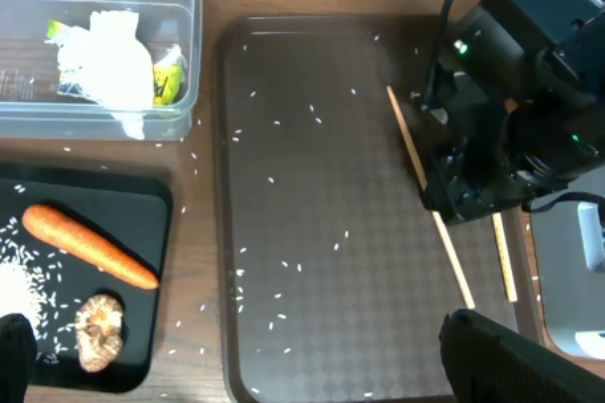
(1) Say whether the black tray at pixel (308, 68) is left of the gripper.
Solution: no
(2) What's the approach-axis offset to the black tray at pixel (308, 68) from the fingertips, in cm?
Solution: Measured along the approach axis, the fingertips are short of the black tray at pixel (308, 68) by 41 cm.
